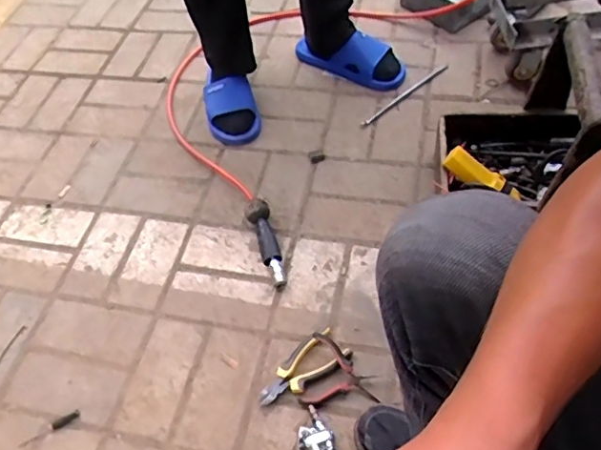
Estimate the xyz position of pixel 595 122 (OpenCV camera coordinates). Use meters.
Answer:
(0.353, -0.122, 0.651)

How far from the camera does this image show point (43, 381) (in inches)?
31.85

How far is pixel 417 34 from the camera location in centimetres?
117.7

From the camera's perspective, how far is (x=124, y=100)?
1.202 metres

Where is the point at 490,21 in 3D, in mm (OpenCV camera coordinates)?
(384, -411, 1099)

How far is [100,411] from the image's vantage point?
0.780 meters

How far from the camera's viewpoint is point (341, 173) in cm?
100.5

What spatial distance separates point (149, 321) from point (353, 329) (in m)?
0.334

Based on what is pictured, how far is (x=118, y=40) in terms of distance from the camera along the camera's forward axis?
1.324 m

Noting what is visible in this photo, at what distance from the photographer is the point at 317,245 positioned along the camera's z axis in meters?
0.925

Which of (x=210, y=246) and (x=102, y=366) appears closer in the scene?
(x=102, y=366)

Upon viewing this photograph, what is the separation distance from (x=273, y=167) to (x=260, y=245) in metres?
0.188

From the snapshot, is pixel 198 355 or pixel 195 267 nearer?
pixel 198 355

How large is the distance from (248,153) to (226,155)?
4.5 cm

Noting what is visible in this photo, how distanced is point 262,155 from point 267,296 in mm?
311

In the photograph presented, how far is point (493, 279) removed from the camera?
34.2 centimetres

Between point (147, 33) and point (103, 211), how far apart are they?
21.14 inches

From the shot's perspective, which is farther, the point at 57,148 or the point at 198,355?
the point at 57,148

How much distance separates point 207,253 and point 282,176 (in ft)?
0.679

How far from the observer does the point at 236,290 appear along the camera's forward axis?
2.914 feet

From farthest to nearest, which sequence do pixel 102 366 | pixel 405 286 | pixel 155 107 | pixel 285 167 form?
pixel 155 107
pixel 285 167
pixel 102 366
pixel 405 286

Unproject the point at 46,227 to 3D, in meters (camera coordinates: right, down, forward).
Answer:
(-0.486, 0.005, 1.000)

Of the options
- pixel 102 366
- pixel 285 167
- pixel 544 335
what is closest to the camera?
pixel 544 335
